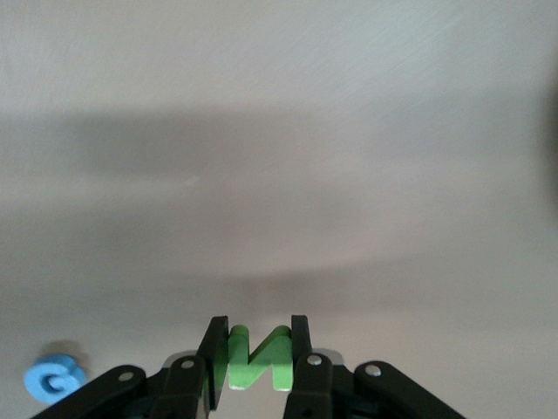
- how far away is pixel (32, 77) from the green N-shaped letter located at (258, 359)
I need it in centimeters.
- 16.4 cm
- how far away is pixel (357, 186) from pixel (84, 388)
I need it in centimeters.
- 14.1 cm
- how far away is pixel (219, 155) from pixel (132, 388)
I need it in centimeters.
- 10.6 cm
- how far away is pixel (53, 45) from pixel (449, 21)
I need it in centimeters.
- 17.9 cm
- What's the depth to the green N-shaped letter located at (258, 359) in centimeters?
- 14.9 cm
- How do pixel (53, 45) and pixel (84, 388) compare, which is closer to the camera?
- pixel (84, 388)
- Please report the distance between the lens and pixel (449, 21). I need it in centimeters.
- 15.2 cm
